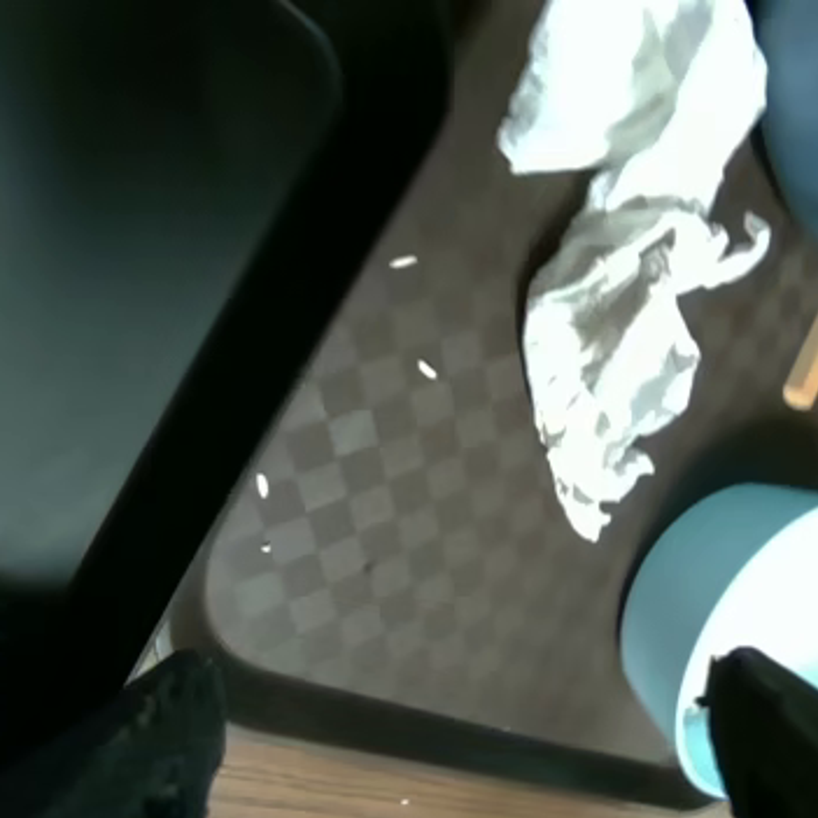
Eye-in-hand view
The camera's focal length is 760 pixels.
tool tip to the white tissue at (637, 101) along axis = 147 millimetres
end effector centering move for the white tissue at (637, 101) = 47 millimetres right, 60 millimetres up
